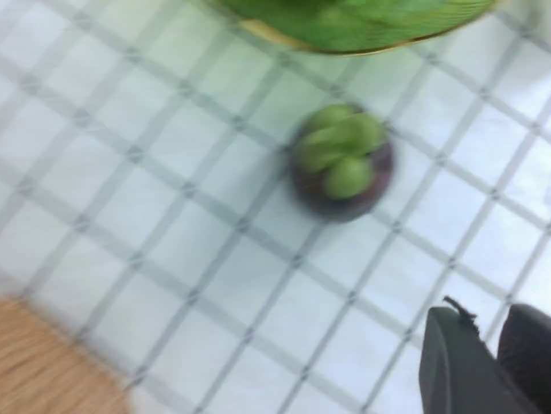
Depth comparison between pixel (501, 372) and pixel (435, 305): which is farther? Answer in a sentence.
I think pixel (435, 305).
In terms of depth, which comes first from the camera: pixel (355, 96) or pixel (380, 180)? Answer in a sentence.
Pixel (380, 180) is the nearer one.
How far away from the viewer does pixel (35, 181) sit (mm)? Tell me briefly.
Approximately 318 millimeters.
